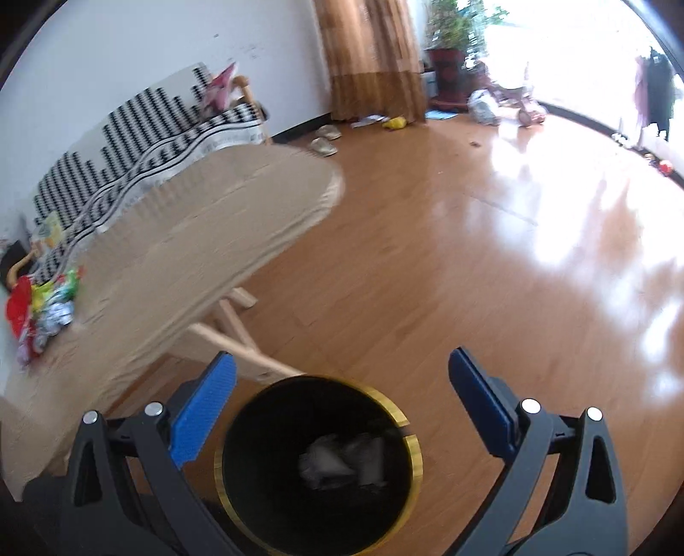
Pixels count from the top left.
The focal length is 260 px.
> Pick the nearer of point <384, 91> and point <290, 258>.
Of the two, point <384, 91> and point <290, 258>, the one nearest the camera is point <290, 258>.
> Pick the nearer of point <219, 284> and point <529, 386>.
Of the two, point <219, 284> and point <529, 386>, the one nearest the camera is point <219, 284>.
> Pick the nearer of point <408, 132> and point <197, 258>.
Of the two, point <408, 132> and point <197, 258>, the one nearest the camera is point <197, 258>.
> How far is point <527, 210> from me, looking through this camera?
The camera is separated from point <527, 210> by 0.802 meters.
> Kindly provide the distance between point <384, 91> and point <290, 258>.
The distance separating point <384, 91> and point <290, 258> is roughly 1.573 meters.
